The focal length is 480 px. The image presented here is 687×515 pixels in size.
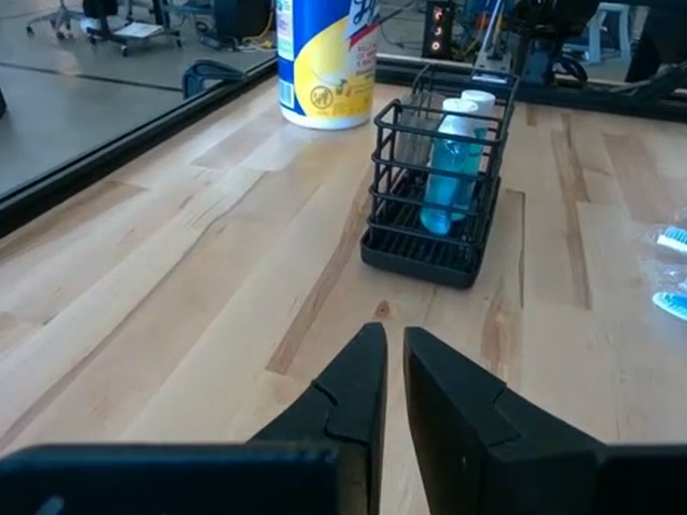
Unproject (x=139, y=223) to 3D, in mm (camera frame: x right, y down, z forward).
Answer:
(-160, -27, 377)

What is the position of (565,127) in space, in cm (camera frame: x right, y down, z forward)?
(26.8, -15.7, 57.2)

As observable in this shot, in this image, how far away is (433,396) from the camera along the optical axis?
0.079 m

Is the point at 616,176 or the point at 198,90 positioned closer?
the point at 616,176

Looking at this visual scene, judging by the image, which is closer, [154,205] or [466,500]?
[466,500]

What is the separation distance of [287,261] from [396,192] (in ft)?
0.344

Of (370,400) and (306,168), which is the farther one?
(306,168)

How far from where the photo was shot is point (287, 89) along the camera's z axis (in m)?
0.537

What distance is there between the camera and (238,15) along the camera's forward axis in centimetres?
341.0

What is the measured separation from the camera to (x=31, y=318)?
0.958 feet

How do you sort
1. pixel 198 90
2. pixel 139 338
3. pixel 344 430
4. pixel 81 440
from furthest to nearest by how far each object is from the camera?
pixel 198 90
pixel 139 338
pixel 81 440
pixel 344 430

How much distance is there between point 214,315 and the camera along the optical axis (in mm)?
296

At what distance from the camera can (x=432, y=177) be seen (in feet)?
1.083

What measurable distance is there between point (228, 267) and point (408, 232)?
12.6cm

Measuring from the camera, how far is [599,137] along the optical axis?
21.55 inches

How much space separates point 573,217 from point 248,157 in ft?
1.005

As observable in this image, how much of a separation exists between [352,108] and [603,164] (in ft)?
0.893

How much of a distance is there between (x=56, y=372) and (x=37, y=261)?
0.114 m

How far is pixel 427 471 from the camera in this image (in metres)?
0.085

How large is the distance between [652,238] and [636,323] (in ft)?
0.387

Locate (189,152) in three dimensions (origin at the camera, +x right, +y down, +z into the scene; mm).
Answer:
(-154, -105, 483)

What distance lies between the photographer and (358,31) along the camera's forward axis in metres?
0.490

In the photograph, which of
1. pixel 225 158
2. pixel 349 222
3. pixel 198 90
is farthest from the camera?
pixel 198 90
